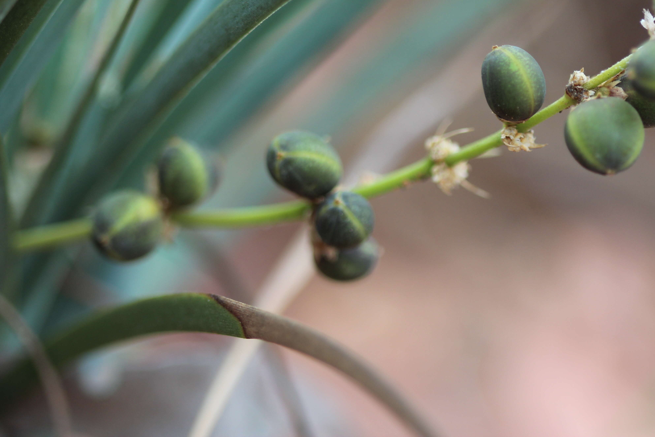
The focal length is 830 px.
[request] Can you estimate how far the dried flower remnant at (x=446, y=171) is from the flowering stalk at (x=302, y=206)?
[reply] 18 millimetres
